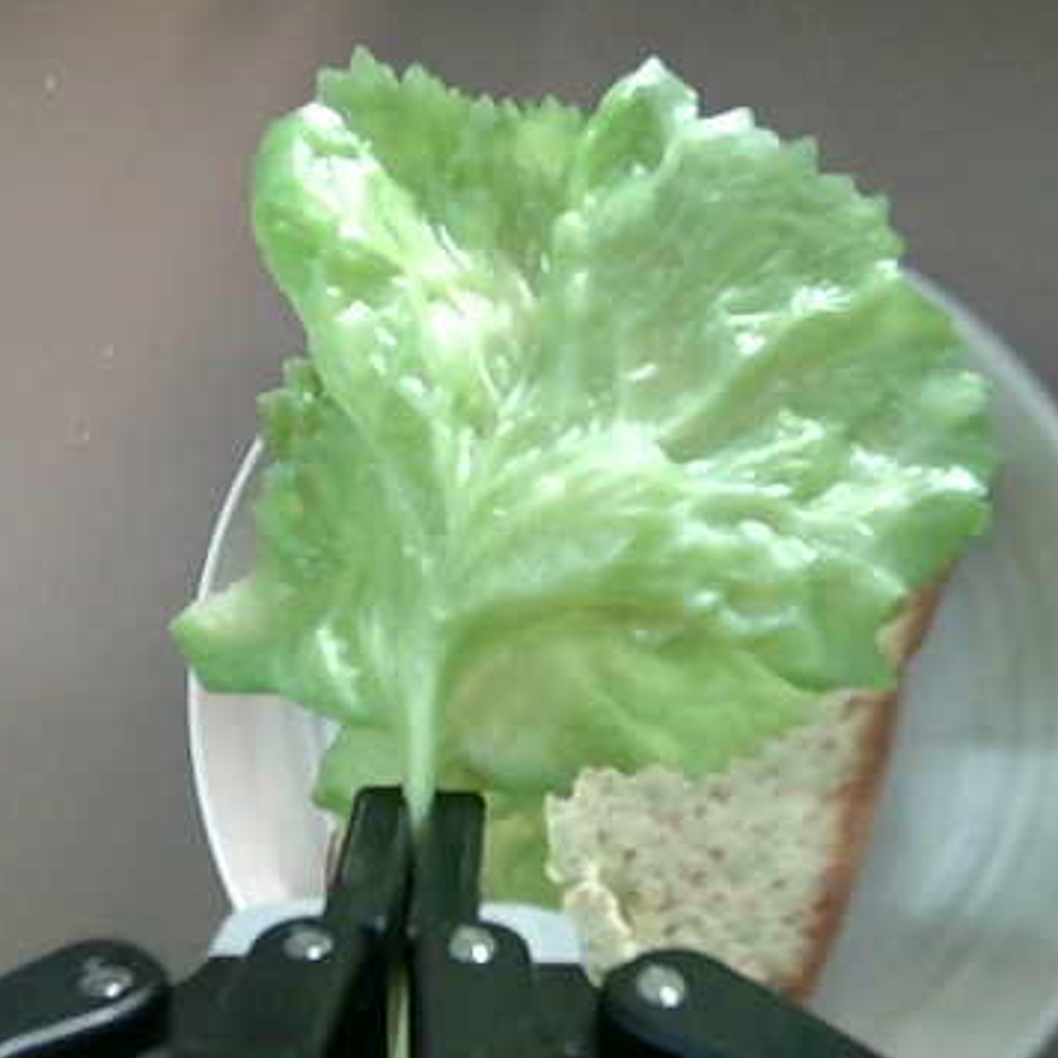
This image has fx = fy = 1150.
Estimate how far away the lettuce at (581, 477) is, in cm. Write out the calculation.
Physical span ≈ 9.3 cm
Edge pixels: (263, 421), (966, 546)
Span in pixels = sqrt((966 - 263)^2 + (546 - 421)^2) = 714 px
Distance from the camera = focal length * physical span / span in pixels = 1150 * 9.3 / 714 = 15.0 cm
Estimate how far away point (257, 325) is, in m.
0.311
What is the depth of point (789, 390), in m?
0.153
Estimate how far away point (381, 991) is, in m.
0.129
